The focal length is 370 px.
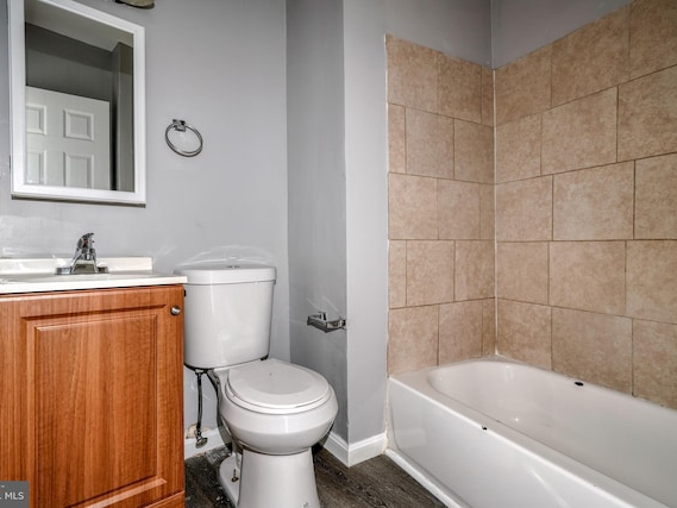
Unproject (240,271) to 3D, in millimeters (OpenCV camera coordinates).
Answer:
(-416, 76, 1571)

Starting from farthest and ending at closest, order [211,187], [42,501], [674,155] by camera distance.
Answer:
[211,187] → [674,155] → [42,501]

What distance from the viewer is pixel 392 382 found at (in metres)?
1.70

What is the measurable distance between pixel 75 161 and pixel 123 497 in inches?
47.5

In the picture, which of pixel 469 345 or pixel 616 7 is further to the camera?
pixel 469 345

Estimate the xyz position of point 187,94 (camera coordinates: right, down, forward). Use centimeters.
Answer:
(-69, -73, 168)

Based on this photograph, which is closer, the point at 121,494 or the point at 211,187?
the point at 121,494

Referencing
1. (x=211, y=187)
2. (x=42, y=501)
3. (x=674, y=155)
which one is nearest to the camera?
(x=42, y=501)

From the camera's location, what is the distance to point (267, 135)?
1935 mm

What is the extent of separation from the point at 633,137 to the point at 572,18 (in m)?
0.65

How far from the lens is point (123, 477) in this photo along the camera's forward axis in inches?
44.4

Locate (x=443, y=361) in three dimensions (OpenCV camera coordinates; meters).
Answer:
(0.53, 0.54, 1.90)

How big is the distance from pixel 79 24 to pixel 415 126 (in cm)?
146

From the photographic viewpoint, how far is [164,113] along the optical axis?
1.63m

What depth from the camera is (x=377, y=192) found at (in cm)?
168

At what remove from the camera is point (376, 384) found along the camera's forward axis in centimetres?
170

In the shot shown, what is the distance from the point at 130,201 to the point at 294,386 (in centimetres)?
101

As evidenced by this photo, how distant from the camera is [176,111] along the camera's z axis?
166cm

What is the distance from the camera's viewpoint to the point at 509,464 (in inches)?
46.0

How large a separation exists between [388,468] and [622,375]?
104 centimetres

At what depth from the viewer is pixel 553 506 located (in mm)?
1051

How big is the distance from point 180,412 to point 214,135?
122 centimetres

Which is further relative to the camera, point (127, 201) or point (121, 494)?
point (127, 201)
